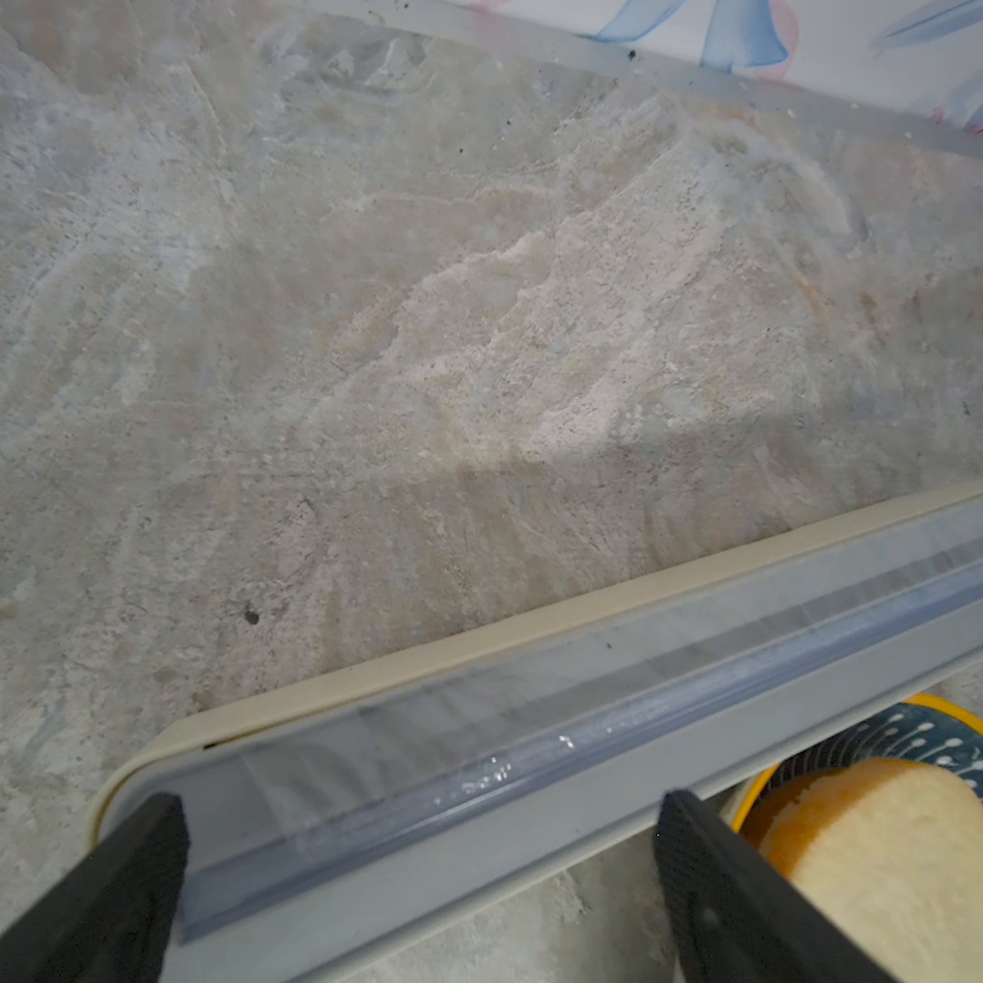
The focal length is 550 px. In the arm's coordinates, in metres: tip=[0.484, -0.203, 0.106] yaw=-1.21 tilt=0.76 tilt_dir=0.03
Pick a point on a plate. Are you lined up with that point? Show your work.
Plate: pixel (925, 728)
Where the gripper would land if lowered vertically: (390, 777)
Error right in the image ≈ 0.221 m
Error up in the image ≈ -0.005 m (as if seen from straight overhead; perspective puts the point's pixel above the landing spot)
Image right, in the arm's axes = (cos(yaw), sin(yaw)) = (cos(-1.21), sin(-1.21)) = (0.353, -0.936)
Image up, in the arm's axes = (-sin(yaw), cos(yaw)) = (0.936, 0.353)
Move = error right · image right + error up · image up = 0.221 · (0.353, -0.936) + (-0.005) · (0.936, 0.353) = (0.073, -0.209) m
Goal = tip + move = (0.484, -0.203) + (0.073, -0.209) = (0.557, -0.412) m
Distance to move = √(0.073² + (-0.209)²) = 0.221 m
Lined up (within 0.02 m)? 0.221 ≥ 0.02, so no
